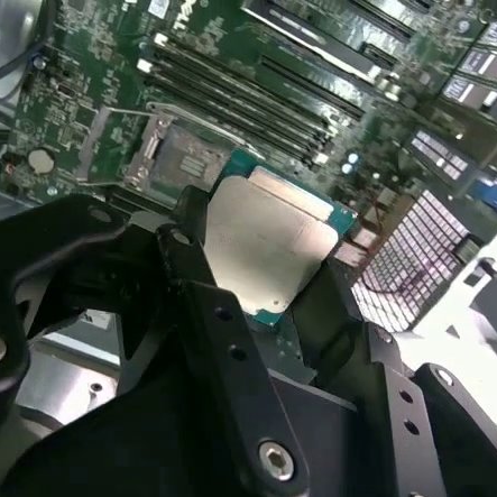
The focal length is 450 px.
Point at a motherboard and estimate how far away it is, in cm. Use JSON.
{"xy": [145, 92], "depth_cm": 34.2}
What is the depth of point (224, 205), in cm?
14.3
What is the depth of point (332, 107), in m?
0.34
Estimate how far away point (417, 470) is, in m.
0.08
